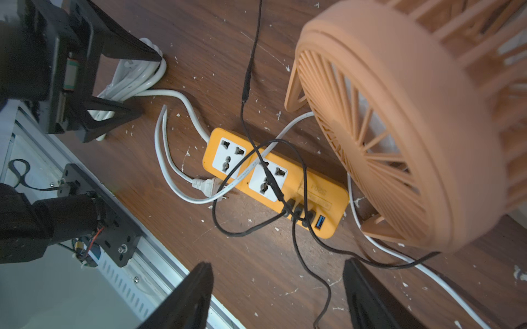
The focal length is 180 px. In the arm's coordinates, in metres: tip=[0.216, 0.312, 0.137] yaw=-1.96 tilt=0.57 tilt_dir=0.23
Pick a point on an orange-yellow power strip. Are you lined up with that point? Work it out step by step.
Orange-yellow power strip: at (229, 146)
Spot straight below the gripper: (300, 224)
Offset right in the picture: about -0.077 m
Offset up in the picture: about 0.068 m
Picture right, in the arm's axes = (cos(yaw), sin(yaw)) = (cos(-1.96), sin(-1.96)) = (-0.379, -0.925)
Picture up, in the arm's axes = (-sin(yaw), cos(yaw)) = (0.925, -0.379)
Move = offset right * picture right + offset up * picture up = -0.077 * (-0.379, -0.925) + 0.068 * (0.925, -0.379) = (0.092, 0.045) m
Goal = tip + move = (0.216, 0.312) + (0.092, 0.045) = (0.308, 0.357) m
Length of the move = sqrt(0.092^2 + 0.045^2) = 0.102 m
Lined up (within 0.02 m)? 0.102 >= 0.02, so no
